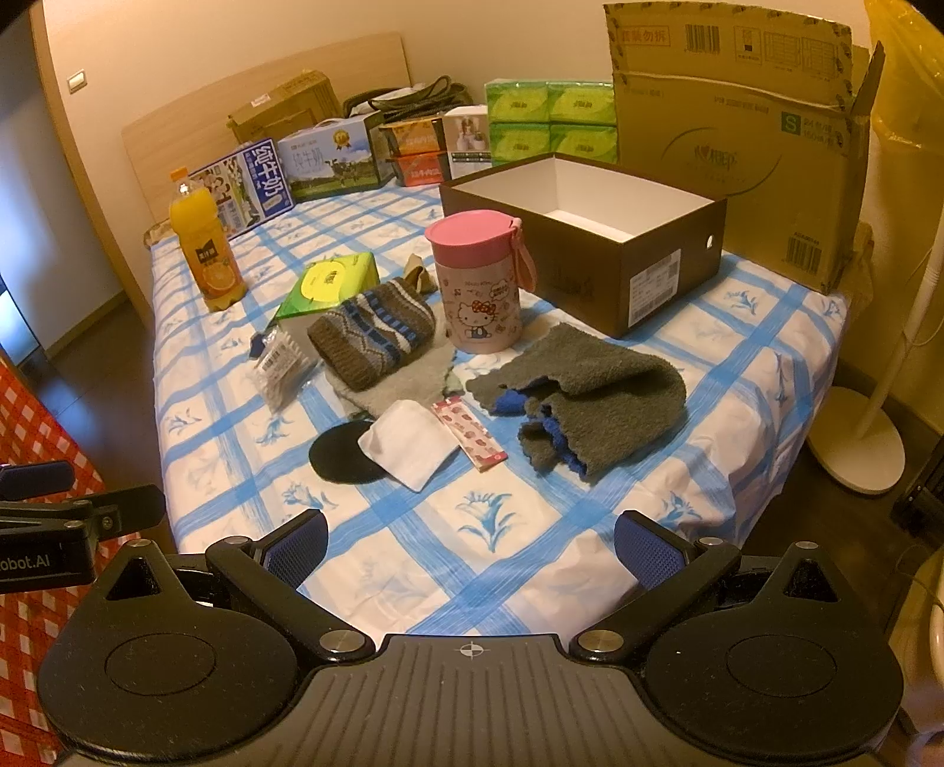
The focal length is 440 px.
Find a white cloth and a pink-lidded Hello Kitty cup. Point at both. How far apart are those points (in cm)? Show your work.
White cloth: pixel (407, 441), depth ~ 39.6 cm
Pink-lidded Hello Kitty cup: pixel (483, 259), depth ~ 41.7 cm
Difference across the image ~ 18.8 cm
Depth difference = 41.7 - 39.6 = 2.1 cm
Distance = sqrt(difference across the image**2 + depth difference**2) = sqrt(18.8**2 + 2.1**2) = 18.9 cm
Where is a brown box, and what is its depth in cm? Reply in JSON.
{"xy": [306, 100], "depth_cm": 136.9}
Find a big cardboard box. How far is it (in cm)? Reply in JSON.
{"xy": [755, 102], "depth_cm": 39.2}
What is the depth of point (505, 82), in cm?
68.6
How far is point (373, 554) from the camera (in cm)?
33.5
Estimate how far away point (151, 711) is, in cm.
3.3
